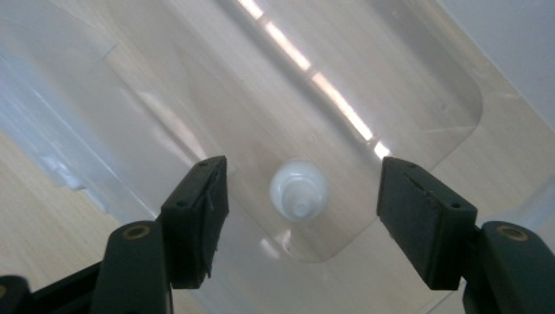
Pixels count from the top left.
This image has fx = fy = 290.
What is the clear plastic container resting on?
A light wood-grain surface

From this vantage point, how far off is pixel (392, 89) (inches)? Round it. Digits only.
8

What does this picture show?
Two black gripper fingers are held above a clear plastic container with a small, round, whitish translucent object, on a light wood-grain surface.

